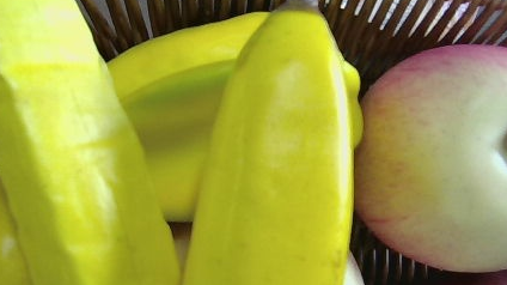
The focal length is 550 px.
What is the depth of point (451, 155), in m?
0.169
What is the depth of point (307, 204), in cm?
13.2
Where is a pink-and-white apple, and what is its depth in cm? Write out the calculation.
Pixel: (465, 155)
Edges: (465, 44), (465, 271)
Span in the image = 271 - 44 = 227 px
Actual span ≈ 7.5 cm
Depth = focal length · actual span / span in the image = 550 · 7.5 / 227 = 18.2 cm
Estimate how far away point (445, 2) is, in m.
0.204
